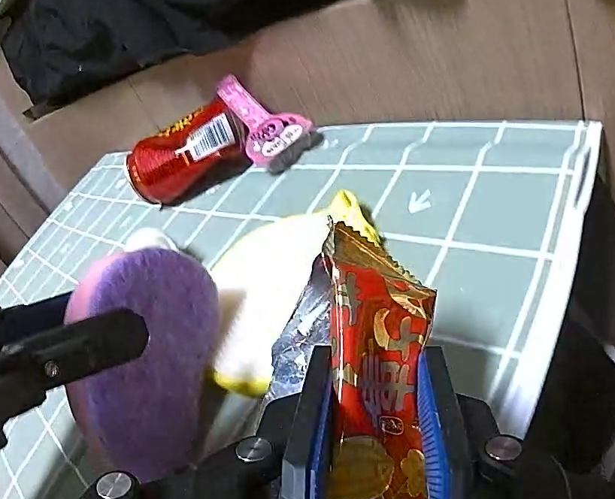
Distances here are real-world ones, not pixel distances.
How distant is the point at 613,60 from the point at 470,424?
0.706 ft

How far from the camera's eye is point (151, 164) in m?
0.36

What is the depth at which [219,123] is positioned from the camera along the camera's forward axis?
0.35 m

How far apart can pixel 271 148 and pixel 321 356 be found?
0.787 ft

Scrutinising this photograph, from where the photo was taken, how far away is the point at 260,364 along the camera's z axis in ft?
0.68

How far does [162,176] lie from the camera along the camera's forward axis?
14.10 inches

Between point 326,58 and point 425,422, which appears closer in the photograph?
point 425,422

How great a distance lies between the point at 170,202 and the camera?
392 mm

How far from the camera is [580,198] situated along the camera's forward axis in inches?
7.44

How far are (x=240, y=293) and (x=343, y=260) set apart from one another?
0.13 metres

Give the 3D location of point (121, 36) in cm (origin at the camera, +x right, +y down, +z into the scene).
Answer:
(-15.5, -16.8, 32.4)

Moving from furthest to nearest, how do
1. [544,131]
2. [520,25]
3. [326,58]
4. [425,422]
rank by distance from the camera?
1. [326,58]
2. [544,131]
3. [520,25]
4. [425,422]

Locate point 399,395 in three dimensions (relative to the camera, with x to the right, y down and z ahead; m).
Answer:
(0.022, 0.036, 0.109)

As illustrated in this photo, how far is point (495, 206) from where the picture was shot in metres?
0.21

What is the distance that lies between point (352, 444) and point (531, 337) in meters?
0.10

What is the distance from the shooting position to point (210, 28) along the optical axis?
330mm

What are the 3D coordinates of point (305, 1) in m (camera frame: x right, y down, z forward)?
(-0.006, -0.168, 0.283)

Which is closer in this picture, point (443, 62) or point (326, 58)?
point (443, 62)

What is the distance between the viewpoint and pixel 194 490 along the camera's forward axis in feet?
0.23

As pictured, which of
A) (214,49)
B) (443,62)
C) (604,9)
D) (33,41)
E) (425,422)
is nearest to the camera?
(425,422)

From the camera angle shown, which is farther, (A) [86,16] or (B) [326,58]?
(A) [86,16]

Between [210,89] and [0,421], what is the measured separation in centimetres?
35.7
